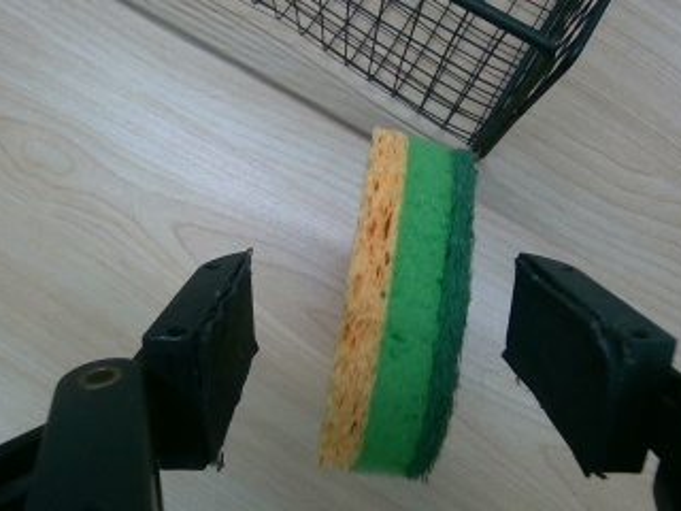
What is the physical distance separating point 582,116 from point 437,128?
0.068 meters

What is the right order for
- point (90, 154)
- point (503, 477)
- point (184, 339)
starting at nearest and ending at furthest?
point (184, 339), point (503, 477), point (90, 154)

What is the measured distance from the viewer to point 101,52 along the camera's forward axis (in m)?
0.211

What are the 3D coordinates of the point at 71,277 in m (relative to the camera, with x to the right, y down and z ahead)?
(-0.113, 0.009, 0.194)

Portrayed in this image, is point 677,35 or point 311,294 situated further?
point 677,35

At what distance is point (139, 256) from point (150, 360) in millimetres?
140

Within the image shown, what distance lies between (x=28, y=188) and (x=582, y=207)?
0.243m

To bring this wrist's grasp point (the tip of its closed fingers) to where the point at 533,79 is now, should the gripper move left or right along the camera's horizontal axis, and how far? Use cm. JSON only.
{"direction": "right", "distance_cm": 5.3}

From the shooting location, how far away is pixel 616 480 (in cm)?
18.4

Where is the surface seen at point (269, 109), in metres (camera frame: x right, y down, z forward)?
(-0.032, -0.066, 0.209)

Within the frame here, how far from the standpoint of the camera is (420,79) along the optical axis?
21.2 cm

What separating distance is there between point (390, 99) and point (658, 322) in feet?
0.497

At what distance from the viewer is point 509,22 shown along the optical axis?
0.411ft

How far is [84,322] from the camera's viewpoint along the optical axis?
191 millimetres

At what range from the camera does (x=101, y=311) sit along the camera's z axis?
0.631 ft

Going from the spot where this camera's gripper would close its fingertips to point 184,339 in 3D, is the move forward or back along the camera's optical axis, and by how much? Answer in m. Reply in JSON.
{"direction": "back", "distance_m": 0.044}

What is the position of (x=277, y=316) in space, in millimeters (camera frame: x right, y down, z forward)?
(-26, 25, 193)

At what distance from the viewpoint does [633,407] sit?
68mm

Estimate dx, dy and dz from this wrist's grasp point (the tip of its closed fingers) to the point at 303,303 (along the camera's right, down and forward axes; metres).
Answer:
(-0.025, 0.014, 0.082)

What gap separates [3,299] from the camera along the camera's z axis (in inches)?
7.58

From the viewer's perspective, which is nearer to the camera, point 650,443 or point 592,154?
point 650,443

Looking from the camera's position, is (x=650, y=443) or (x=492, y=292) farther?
(x=492, y=292)

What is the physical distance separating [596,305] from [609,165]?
0.159 metres

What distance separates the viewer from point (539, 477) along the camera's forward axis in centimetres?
18.4

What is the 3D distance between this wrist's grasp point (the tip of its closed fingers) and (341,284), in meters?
0.084

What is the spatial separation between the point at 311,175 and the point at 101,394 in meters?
0.152

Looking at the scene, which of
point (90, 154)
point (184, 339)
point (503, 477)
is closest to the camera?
point (184, 339)
